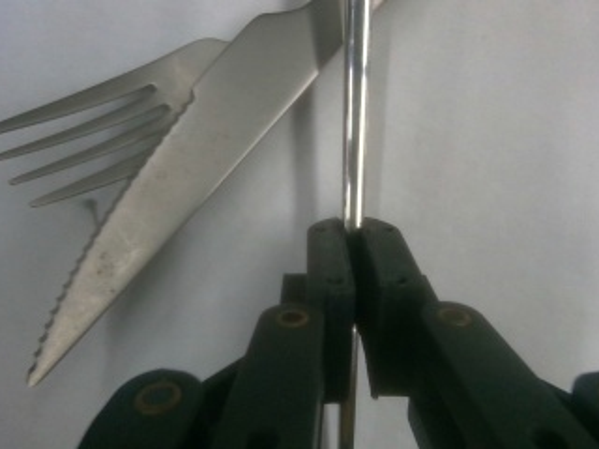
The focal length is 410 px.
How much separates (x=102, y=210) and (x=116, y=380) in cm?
4.5

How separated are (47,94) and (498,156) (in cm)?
12.8

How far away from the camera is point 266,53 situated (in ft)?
0.326

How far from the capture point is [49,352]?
9.0cm

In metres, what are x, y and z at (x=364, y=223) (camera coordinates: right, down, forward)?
(0.017, 0.000, 0.104)

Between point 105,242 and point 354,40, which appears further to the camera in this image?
point 354,40

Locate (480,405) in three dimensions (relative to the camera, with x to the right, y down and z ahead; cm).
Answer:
(2.2, 2.2, 4.8)

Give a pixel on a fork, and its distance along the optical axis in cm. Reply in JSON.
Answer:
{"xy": [175, 75], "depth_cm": 10.5}

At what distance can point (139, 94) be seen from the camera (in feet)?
0.338

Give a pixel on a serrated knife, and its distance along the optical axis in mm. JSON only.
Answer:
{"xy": [161, 178], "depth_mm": 95}

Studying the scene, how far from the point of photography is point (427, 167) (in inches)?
4.80

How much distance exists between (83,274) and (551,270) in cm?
13.7

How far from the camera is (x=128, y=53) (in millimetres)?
106

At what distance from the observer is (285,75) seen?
100 millimetres

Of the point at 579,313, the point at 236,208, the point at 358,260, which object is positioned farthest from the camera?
the point at 579,313

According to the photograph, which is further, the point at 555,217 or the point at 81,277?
the point at 555,217

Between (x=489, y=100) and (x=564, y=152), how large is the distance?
0.106ft

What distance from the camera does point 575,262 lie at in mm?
133

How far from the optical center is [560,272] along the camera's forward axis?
132 mm

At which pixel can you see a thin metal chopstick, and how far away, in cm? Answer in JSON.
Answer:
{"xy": [352, 113], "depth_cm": 11.7}
